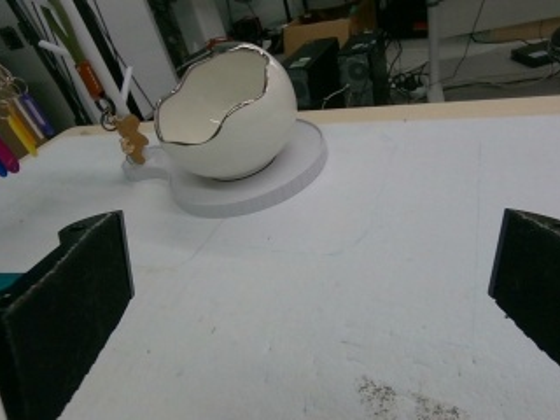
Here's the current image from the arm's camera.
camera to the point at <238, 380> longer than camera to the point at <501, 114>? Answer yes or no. No
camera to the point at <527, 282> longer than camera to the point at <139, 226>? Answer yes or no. No
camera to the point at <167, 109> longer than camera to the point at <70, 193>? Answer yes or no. No
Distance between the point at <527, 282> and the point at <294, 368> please 15.3 cm
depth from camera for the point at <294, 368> 21.0 cm
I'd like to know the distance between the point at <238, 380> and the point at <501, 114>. 33.6 cm
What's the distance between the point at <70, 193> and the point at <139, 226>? 16.5 cm
